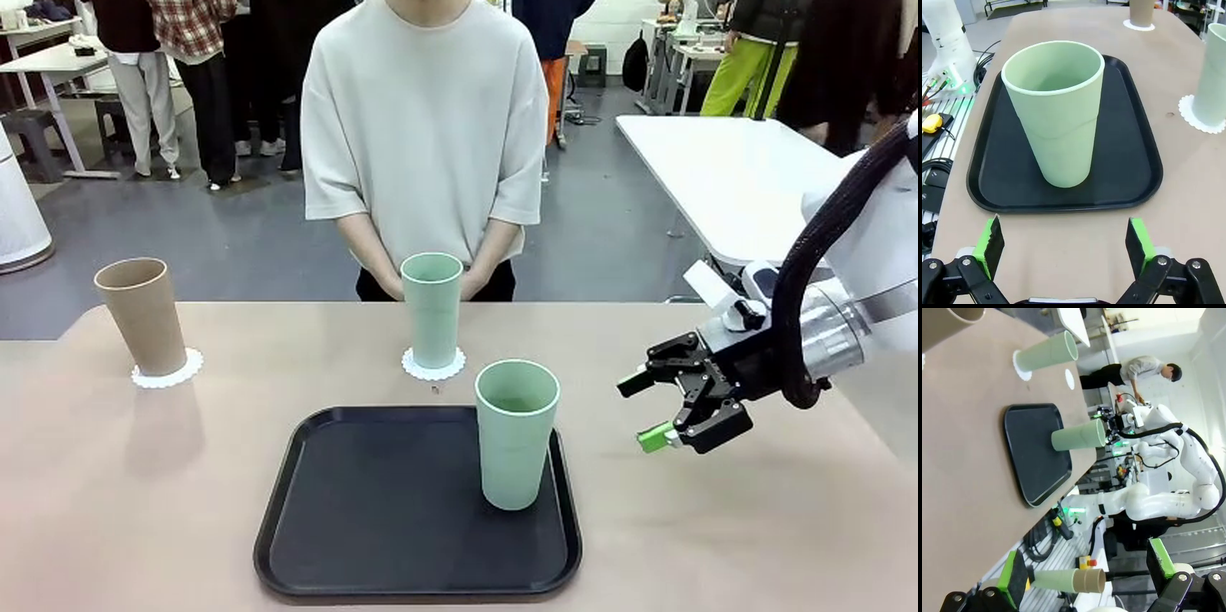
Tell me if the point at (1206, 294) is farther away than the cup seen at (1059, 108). No.
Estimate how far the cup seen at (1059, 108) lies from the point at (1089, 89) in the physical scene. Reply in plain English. The cup seen at (1059, 108) lies at a distance from the point at (1089, 89) of about 1.1in.
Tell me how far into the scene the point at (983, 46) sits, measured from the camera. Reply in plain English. The camera is separated from the point at (983, 46) by 97.3in.
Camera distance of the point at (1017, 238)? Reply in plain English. The distance between the lens and the point at (1017, 238) is 9.9in.
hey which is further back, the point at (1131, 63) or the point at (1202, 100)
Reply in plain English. Between the point at (1202, 100) and the point at (1131, 63), the one that lies farther from the camera is the point at (1131, 63).
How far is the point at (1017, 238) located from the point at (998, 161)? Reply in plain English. The point at (1017, 238) and the point at (998, 161) are 4.7in apart.
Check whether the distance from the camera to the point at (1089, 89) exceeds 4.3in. Yes.
